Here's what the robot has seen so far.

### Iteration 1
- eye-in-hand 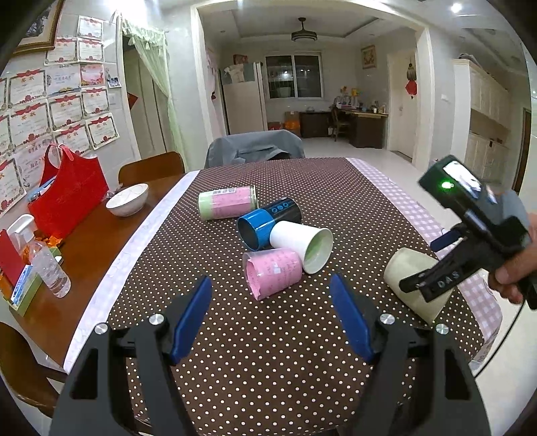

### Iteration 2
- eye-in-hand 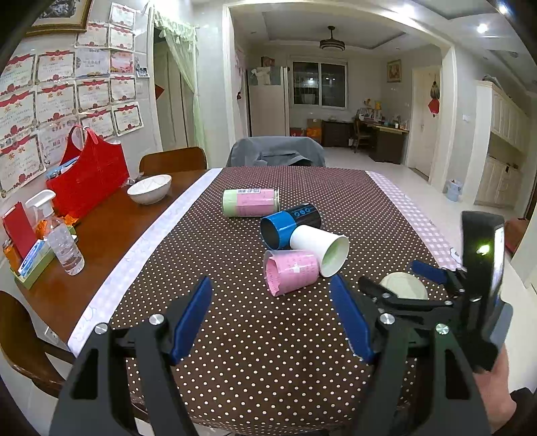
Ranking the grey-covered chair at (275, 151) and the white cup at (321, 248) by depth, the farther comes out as the grey-covered chair.
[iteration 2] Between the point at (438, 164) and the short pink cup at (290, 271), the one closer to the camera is the short pink cup at (290, 271).
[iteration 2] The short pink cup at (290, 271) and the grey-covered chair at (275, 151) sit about eight hundred seventy-five millimetres from each other.
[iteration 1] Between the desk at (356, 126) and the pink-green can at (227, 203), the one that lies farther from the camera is the desk.
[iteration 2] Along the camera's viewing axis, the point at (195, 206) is five hundred sixty millimetres out.
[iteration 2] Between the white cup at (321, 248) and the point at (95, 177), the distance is eight hundred ninety-three millimetres.
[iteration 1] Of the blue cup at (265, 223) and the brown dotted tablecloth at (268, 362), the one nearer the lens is the brown dotted tablecloth.
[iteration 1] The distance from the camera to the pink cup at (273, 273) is two hundred sixty millimetres.
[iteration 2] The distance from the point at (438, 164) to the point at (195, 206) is three thousand four hundred twenty-two millimetres.
